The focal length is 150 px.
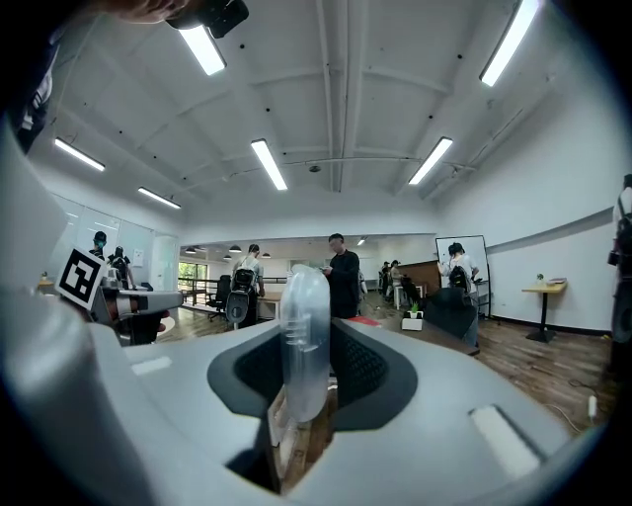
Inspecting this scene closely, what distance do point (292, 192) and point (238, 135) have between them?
2.006 metres

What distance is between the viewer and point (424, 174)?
2138 millimetres

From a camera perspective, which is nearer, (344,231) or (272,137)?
(272,137)

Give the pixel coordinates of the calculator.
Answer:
[304,341]

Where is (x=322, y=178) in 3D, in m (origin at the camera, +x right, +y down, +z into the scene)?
(0.136, -1.782, 3.546)

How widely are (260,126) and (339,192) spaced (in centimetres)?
244.7

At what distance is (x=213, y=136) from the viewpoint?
2091mm

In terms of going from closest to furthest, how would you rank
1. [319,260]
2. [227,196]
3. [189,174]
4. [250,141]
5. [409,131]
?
[409,131], [250,141], [189,174], [227,196], [319,260]

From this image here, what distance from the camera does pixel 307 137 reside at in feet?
7.660

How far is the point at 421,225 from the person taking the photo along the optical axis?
348.7 cm

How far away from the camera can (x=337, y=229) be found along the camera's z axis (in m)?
3.699

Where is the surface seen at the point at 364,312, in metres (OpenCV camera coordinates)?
(1.396, 1.858, 4.051)

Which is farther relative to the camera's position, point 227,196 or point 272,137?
point 227,196

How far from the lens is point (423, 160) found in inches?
81.20

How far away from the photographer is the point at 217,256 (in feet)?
18.722

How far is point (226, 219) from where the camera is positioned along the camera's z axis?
4036 millimetres

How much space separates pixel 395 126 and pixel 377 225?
2.269 metres

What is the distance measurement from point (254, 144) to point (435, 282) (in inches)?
212.27
